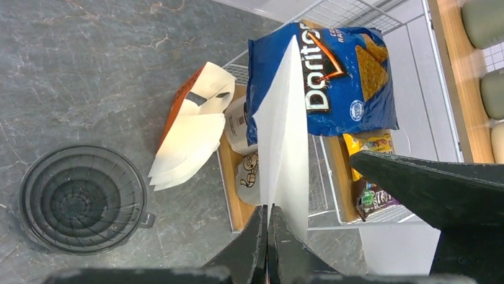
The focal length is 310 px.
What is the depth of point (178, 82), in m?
0.572
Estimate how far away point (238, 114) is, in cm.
56.4
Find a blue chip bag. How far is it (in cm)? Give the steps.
Location: (344, 79)
Edge pixels: (311, 28), (322, 135)
Size in pixels = √((322 − 311)² + (135 − 28)²) = 108 px
Physical size ≈ 14.6 cm
Distance = focal length × physical size / size in pixels = 310 × 14.6 / 108 = 41.9 cm
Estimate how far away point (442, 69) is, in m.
0.316
